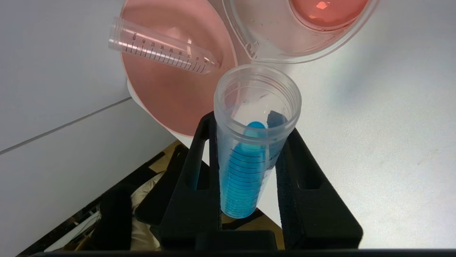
Planning a pinch grasp on the emptied graduated tube near (x=162, y=46): how wide is it? In centimetres, please.
Answer: 2.7 centimetres
The emptied graduated tube near (x=162, y=46) — real length? In centimetres, please.
Answer: 11.3 centimetres
